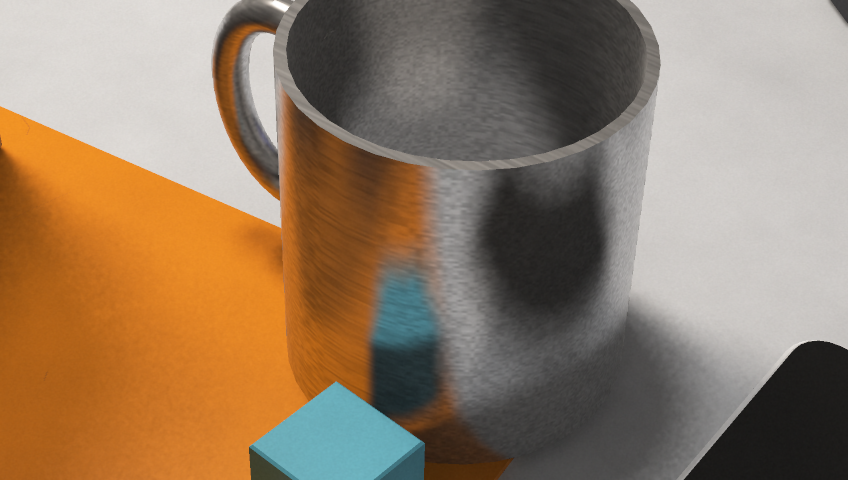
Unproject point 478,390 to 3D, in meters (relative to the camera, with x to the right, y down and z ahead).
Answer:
(0.013, 0.036, 0.420)

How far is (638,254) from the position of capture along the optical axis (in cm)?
50.0

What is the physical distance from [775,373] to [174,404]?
15.5 centimetres

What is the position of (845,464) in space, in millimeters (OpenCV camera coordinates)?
(103, 55, 431)

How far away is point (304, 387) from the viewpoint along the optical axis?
1.482 ft

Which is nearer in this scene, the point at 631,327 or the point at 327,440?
the point at 327,440

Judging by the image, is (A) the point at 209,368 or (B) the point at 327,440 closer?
(B) the point at 327,440

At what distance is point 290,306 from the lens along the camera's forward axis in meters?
0.443

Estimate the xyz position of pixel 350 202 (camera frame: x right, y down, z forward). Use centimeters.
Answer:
(-1.6, -0.8, 39.1)

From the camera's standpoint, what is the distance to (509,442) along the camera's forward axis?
43.5 cm

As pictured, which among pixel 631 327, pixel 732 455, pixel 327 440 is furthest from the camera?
pixel 631 327

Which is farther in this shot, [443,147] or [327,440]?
[443,147]

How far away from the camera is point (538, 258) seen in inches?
15.56

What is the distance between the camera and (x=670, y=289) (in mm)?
489

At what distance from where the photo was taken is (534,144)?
473 millimetres

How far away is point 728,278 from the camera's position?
19.40 inches

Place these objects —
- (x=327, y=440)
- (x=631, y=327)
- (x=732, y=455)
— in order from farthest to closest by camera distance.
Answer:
1. (x=631, y=327)
2. (x=732, y=455)
3. (x=327, y=440)

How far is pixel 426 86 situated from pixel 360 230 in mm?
82

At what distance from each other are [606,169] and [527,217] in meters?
0.021

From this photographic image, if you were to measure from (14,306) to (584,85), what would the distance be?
0.539 feet

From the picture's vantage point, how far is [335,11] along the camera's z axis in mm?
434

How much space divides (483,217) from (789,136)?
0.619ft
